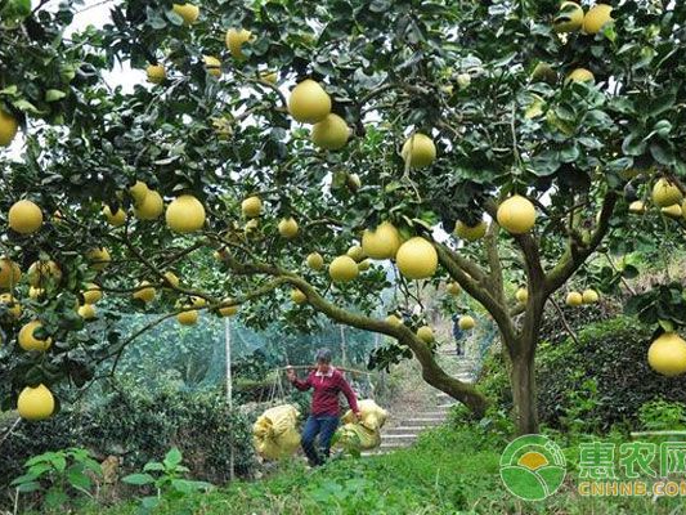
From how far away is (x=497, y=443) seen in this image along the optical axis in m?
5.68

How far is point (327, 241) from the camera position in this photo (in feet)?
15.5

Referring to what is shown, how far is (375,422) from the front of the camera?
7.09 metres

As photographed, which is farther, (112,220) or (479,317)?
(479,317)

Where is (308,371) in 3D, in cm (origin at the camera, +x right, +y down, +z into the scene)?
(-52, 171, 1112)

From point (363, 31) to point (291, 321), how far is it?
3929 millimetres

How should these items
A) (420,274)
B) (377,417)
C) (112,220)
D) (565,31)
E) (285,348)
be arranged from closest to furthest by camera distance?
(420,274) < (565,31) < (112,220) < (377,417) < (285,348)

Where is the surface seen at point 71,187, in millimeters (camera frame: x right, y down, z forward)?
(-969, -250, 2643)

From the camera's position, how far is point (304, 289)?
4.44 m

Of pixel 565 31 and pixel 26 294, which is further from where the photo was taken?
pixel 26 294

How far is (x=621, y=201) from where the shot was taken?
294 centimetres

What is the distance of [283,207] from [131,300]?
1133 mm

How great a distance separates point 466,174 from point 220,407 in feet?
19.3

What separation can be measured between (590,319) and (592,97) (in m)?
6.75

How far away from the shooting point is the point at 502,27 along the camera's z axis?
253cm

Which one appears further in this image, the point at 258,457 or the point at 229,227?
the point at 258,457

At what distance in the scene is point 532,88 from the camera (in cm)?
237

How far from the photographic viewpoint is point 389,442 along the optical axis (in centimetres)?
922

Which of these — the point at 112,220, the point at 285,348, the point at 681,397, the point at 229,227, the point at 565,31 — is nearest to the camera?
the point at 565,31

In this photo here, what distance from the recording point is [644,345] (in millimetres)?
6724

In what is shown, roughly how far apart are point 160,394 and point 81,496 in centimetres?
161

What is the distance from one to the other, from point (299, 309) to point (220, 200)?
1.87 metres

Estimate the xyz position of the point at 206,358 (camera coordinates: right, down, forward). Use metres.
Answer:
(-1.84, 1.36, 10.00)
